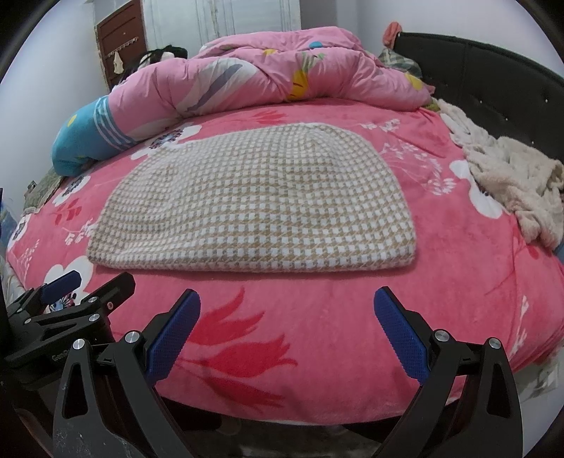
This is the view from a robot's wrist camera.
**How far back from the lens is the spot at pixel column 381, row 99?
[A] 59.2 cm
[B] 39.9 cm**
A

**Straight-line distance, the spot at pixel column 303, row 262 to the spot at pixel column 423, row 274?
[A] 13.9 cm
[B] 9.4 cm**
A

**How far is the spot at pixel column 411, row 360 from the spot at pixel column 439, row 119?
[A] 75.9 cm
[B] 410.5 cm
[C] 133.3 cm
[D] 233.9 cm**
A

**Between the spot at pixel column 268, row 60 and the spot at pixel column 257, row 334, how far is it?
[A] 76.2 cm
[B] 154.5 cm
[C] 313.2 cm**
A

**Tell me if the spot at pixel column 257, row 334 is beyond 40 cm from the camera.
[A] No
[B] Yes**
A

